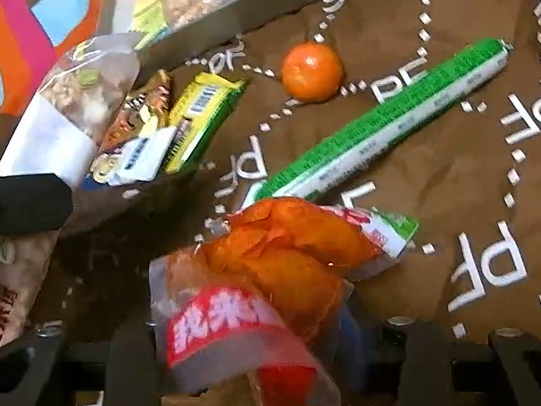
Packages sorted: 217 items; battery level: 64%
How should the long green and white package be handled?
It should be grasped gently near its middle so that it does not bend.
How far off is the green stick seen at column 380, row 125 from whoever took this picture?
20.8 cm
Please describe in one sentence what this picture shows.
A clear plastic package with orange contents and a red label is seen close up above a brown surface with white lettering, with a round orange fruit, a long green and white stick-shaped package and several other packaged items around it.
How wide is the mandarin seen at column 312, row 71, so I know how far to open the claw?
3.5 cm
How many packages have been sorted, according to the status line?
217 items
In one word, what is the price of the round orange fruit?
Unknown
